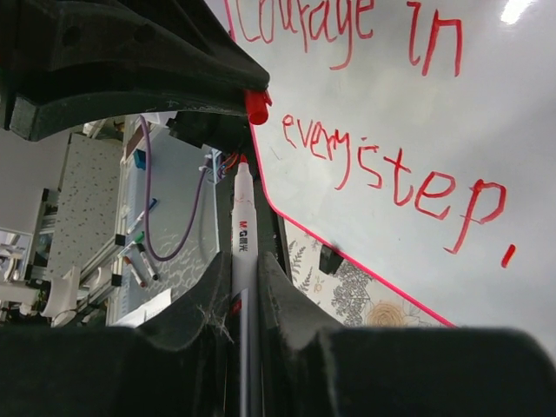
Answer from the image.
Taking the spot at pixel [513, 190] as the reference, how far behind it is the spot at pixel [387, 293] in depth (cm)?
16.5 centimeters.
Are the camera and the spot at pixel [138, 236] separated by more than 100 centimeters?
No.
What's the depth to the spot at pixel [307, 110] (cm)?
33.4 centimeters.
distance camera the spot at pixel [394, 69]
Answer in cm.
24.0 centimeters.
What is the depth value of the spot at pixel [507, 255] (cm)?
22.8 centimeters.
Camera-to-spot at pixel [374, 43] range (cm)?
24.5 centimeters.
